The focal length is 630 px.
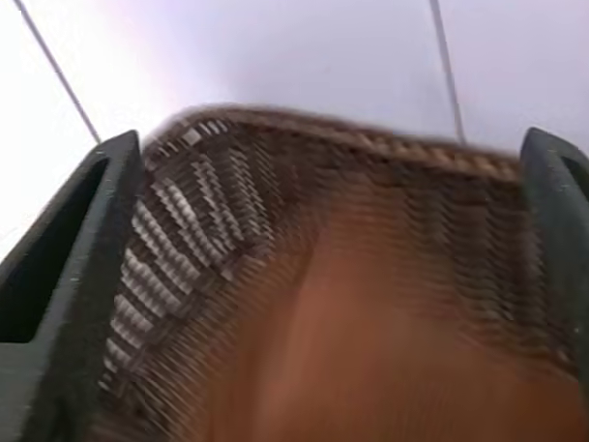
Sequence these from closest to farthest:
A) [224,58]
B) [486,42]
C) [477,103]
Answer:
[486,42] → [477,103] → [224,58]

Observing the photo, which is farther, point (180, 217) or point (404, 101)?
point (180, 217)

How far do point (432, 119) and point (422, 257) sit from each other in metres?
0.070

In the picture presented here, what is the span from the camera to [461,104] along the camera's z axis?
267mm

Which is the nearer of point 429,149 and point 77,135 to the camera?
point 429,149

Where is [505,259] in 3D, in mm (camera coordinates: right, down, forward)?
(91, 16, 277)

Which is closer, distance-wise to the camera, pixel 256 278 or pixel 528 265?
pixel 528 265

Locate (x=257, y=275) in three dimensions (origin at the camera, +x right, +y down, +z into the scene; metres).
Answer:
(-0.023, 0.033, 0.395)

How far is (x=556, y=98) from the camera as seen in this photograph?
23.4 cm

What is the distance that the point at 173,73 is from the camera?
41.5cm

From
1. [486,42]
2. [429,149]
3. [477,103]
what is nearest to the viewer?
[486,42]

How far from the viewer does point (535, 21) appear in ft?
0.718

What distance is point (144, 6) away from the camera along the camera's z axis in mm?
382

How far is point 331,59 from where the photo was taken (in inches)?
11.90

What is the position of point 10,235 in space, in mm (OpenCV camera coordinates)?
(-255, 13, 556)

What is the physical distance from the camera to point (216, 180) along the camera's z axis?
0.388m

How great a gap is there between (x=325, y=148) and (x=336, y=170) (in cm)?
1.3

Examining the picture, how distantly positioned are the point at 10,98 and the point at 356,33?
0.356 metres

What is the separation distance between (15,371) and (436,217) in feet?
0.790

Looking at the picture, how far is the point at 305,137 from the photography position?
13.06 inches

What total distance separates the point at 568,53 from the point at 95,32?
34.3cm

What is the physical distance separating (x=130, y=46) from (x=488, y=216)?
0.282 m

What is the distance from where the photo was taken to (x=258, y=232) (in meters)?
0.401
